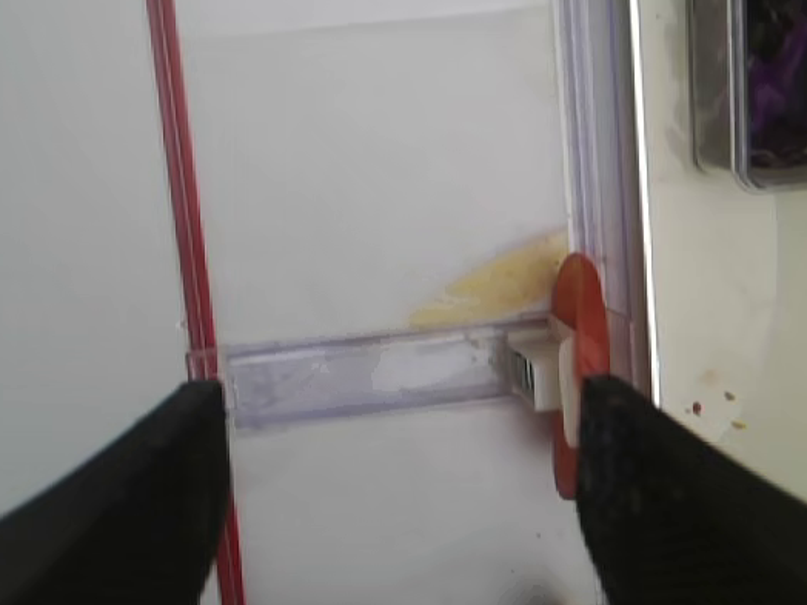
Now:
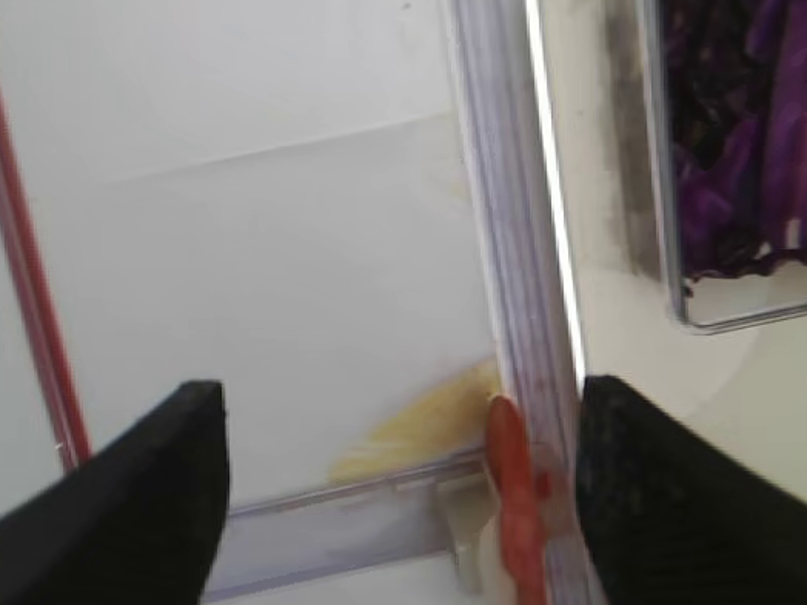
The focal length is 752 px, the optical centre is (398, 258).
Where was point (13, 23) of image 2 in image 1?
out of view
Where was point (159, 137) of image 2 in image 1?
[298, 5]
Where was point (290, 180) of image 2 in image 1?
[404, 53]
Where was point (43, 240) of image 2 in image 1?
[190, 86]
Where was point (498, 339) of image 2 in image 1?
[569, 212]
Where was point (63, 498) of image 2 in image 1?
on the gripper
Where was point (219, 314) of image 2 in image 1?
[331, 167]
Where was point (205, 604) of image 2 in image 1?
[290, 430]
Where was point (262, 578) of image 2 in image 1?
[342, 410]
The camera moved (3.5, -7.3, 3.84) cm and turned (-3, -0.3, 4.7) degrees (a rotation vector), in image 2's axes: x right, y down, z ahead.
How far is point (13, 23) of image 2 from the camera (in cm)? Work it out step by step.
Match in image 1: out of view, so can't triangulate
Estimated depth ≈ 25.3 cm
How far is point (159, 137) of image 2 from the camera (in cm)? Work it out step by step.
Match in image 1: (298, 5)
Lens distortion: small
With the camera's turn undone = (298, 5) rotated by (3, 0.3, -4.7) degrees = (278, -30)
Shift in y = -30 - 137 = -167 px
Pixels from centre = -30 - 258 = -288 px
Depth = (focal length × move down - pixels from centre × move ahead) / shift = (752 × (-7.3) - (-288) × 3.84) / (-167) = (-5489.6 - (-1105.92)) / (-167) = -4383.68 / (-167) = 26.2 cm
